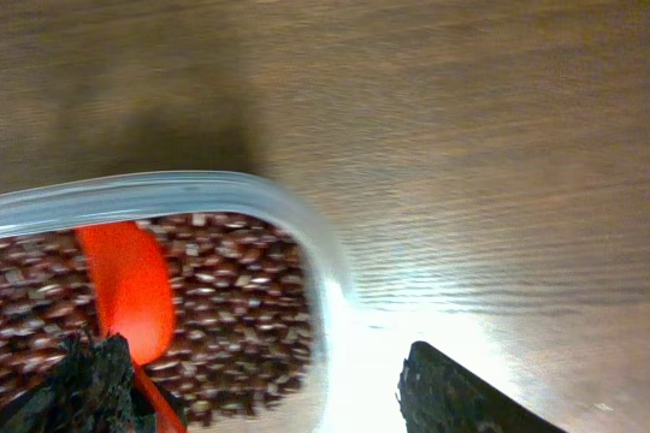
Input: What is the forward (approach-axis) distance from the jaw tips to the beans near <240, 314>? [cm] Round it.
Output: The beans near <240, 314> are 5 centimeters ahead.
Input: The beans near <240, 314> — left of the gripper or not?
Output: Yep.
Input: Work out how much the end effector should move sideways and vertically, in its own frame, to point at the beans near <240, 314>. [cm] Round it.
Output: Shift 1 centimeter to the left and 3 centimeters down.
